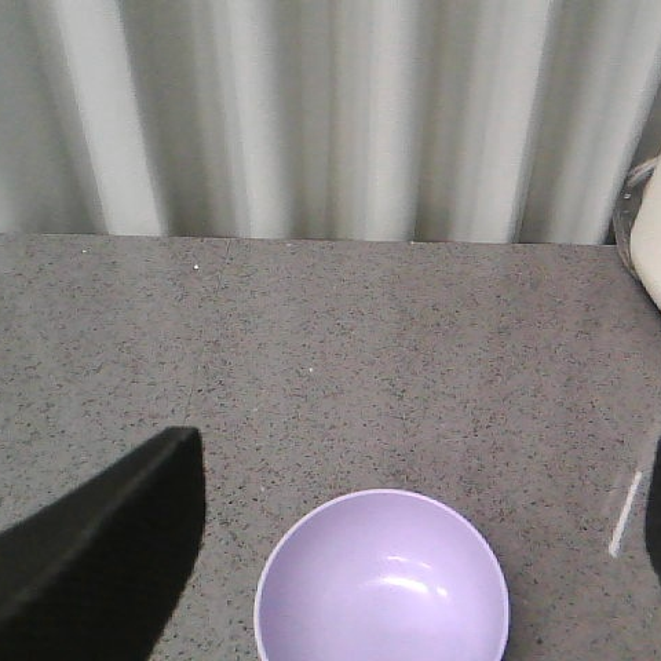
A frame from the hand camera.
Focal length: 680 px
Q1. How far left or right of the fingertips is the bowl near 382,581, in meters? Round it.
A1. left by 0.03 meters

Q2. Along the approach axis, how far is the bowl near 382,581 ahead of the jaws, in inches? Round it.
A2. ~9 inches

